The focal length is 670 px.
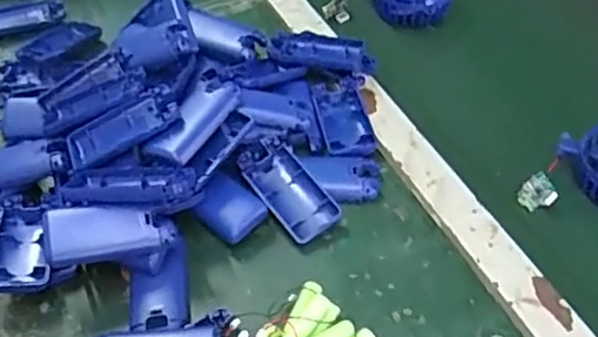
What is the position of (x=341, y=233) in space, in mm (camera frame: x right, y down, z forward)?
(35, 53, 546)

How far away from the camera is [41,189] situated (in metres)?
0.571

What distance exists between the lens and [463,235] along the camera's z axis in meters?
0.537

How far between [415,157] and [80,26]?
1.306 ft

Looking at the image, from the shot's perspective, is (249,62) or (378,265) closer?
(378,265)

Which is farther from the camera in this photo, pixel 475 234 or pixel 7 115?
pixel 7 115

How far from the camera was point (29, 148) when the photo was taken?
55.9 centimetres

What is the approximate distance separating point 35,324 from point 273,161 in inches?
8.97

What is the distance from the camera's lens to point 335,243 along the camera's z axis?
54.1cm

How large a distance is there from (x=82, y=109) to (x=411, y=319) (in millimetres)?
324

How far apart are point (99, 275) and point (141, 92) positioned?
6.09 inches

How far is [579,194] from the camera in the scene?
1.880ft

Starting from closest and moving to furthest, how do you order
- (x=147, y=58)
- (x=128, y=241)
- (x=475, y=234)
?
(x=128, y=241) → (x=475, y=234) → (x=147, y=58)

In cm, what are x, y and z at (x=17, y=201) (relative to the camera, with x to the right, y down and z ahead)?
(-23.4, 2.7, 55.0)

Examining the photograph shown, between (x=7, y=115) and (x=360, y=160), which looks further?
(x=7, y=115)

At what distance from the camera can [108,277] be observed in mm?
538

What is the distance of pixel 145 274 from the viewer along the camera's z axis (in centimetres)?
50.3

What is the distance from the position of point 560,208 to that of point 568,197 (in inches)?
0.44

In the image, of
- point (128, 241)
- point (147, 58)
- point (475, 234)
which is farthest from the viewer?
point (147, 58)

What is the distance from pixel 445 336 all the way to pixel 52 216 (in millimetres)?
301

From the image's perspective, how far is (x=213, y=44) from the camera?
0.665 m

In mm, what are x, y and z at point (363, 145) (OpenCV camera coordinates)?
(58, -21, 597)

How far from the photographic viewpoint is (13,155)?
1.834 ft
